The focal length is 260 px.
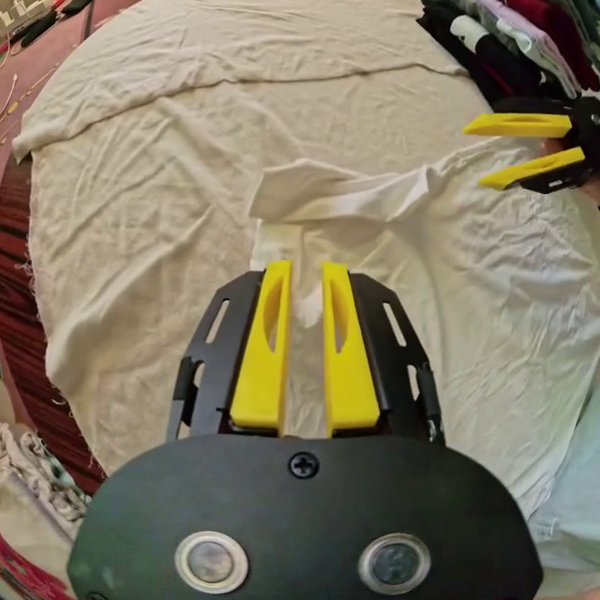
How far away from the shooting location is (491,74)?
249 mm

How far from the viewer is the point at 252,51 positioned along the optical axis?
0.704 feet

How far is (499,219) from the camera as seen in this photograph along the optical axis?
255 mm

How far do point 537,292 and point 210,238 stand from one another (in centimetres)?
40.6

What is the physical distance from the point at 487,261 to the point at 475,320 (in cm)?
7.3

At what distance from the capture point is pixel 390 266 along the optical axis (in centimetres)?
21.4

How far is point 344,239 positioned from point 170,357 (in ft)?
0.554

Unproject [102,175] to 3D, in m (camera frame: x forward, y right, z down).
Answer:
(0.176, -0.185, -0.108)

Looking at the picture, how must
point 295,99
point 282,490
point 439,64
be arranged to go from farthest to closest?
point 439,64 → point 295,99 → point 282,490

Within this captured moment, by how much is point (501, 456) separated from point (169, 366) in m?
0.387

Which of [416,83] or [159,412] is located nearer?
[159,412]

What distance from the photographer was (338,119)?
0.225 m

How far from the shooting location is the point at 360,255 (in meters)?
0.209

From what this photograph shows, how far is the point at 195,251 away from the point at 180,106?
0.160 meters

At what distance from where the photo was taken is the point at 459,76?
28.8 centimetres

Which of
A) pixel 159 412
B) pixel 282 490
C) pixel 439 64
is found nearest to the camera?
pixel 282 490

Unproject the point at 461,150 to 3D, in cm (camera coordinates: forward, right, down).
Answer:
(25.5, 21.3, -18.9)

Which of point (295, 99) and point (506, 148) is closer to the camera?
point (295, 99)

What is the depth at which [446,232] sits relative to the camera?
0.763 ft

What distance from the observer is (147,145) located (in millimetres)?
186

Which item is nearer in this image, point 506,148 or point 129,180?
point 129,180

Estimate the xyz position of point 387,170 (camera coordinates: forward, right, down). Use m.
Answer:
(0.228, 0.090, -0.129)

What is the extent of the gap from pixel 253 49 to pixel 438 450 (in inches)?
15.38
